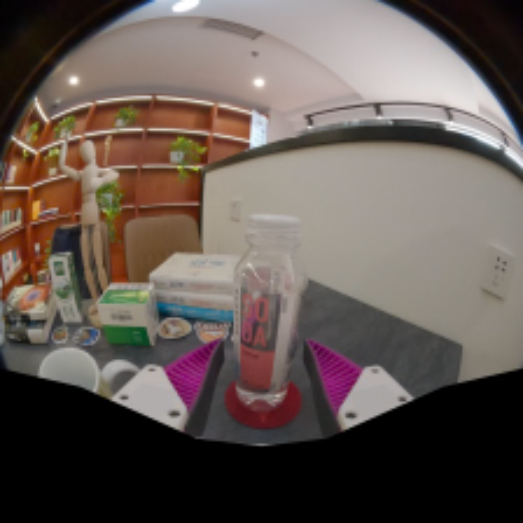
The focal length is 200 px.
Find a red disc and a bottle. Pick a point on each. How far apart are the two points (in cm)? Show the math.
Red disc: at (290, 405), depth ≈ 18.5 cm
Bottle: at (269, 281), depth ≈ 12.5 cm
Gap in the image plane ≈ 15.2 cm
Depth gap = 18.5 - 12.5 = 6.0 cm
Straight-line distance = √(gap in the image plane² + depth gap²) = √(15.2² + 6.0²) = 16.3 cm
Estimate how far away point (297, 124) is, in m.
2.541
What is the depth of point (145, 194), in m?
1.953
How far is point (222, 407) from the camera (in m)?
0.181
